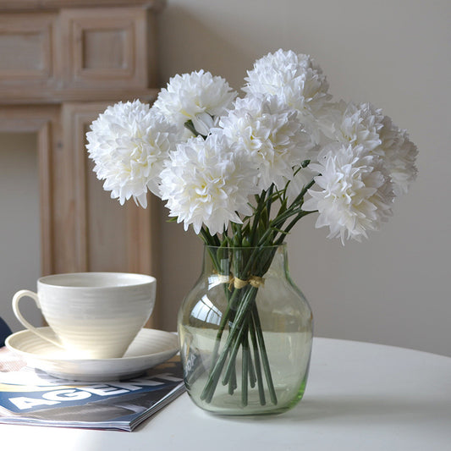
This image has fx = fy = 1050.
depth reading for the white ceramic teacup seen at x=92, y=310	106.0 cm
the glass vase seen at x=245, y=332 z distance from camera	94.3 cm
viewer distance to the spot at pixel x=114, y=381	107.0 cm
range to the twine tie on stems seen at x=240, y=282	94.6 cm
range to the bundle of stems seen at x=243, y=292	94.6 cm
depth at the white flower bouquet seen at x=255, y=169	87.5 cm
